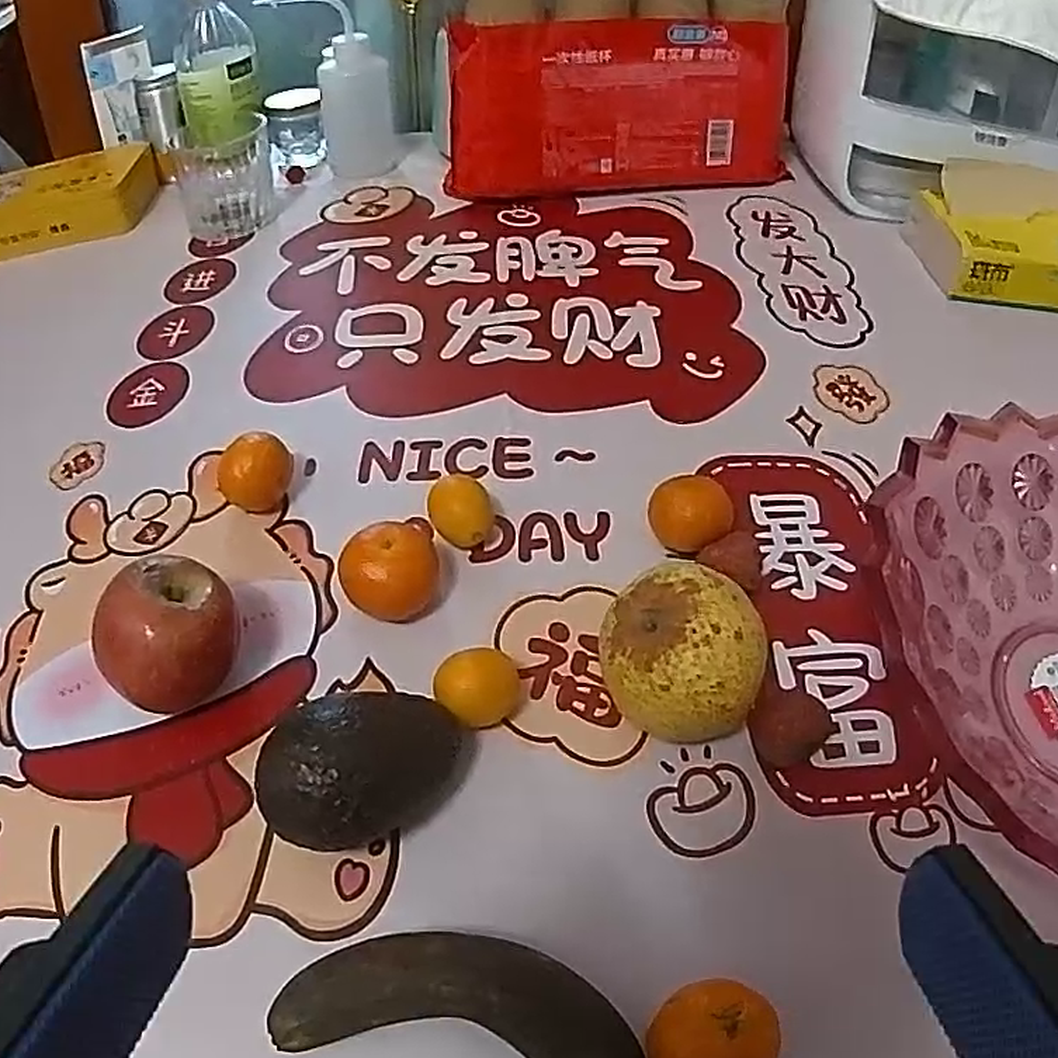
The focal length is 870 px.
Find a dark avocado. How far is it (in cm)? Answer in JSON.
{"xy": [349, 770], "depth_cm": 29.4}
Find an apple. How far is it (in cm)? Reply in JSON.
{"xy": [162, 637], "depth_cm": 32.1}
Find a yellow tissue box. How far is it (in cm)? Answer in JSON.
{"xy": [100, 193], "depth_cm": 59.5}
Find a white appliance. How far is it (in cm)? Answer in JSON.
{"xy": [965, 28], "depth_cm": 46.1}
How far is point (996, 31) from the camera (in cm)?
45.9
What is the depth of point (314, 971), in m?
0.27
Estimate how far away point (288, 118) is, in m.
0.65
